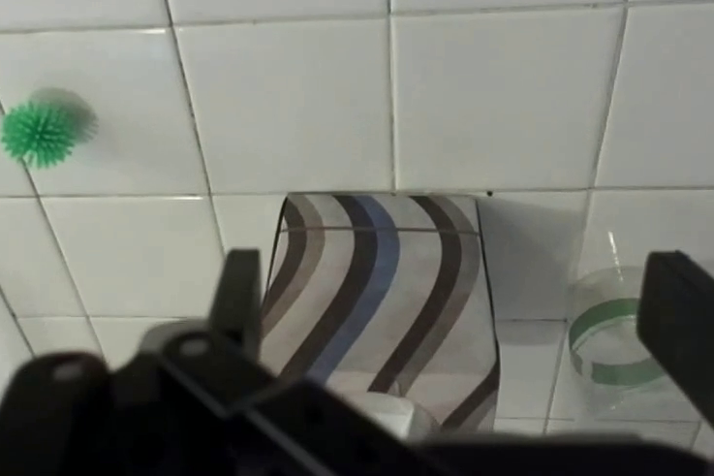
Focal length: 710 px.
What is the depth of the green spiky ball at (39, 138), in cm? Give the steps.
Physical size ≈ 3.5 cm
Edge pixels: (39, 102), (39, 167)
Size in pixels = 167 - 102 = 65 px
Distance from the camera = focal length × physical size / size in pixels = 710 × 3.5 / 65 = 38.2 cm
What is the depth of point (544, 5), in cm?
34.2
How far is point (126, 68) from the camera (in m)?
0.38
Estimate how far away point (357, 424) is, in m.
0.09
